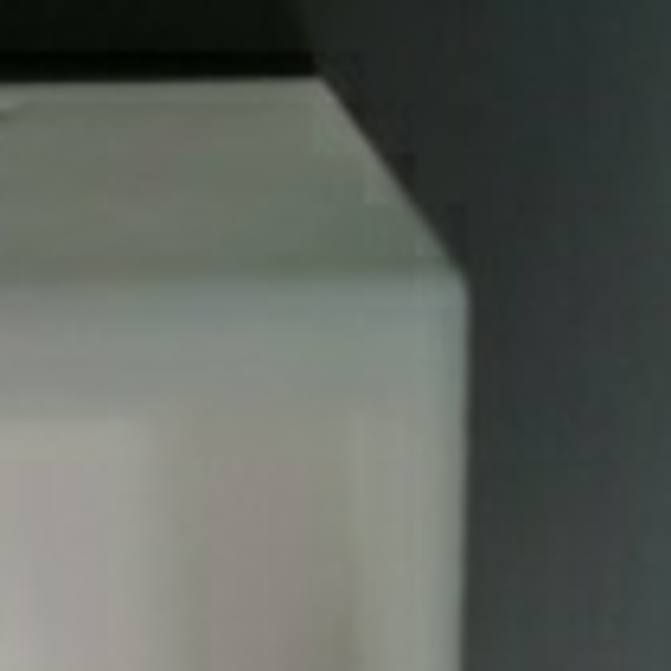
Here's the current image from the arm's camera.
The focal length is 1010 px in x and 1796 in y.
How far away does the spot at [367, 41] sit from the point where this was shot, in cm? 17.6 cm.
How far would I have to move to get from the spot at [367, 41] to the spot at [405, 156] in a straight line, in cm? 1.3 cm.
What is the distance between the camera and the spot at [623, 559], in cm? 18.9 cm.
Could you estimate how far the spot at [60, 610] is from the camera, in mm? 135 mm.
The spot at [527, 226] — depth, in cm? 18.1 cm.
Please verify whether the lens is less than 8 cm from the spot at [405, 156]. Nope.
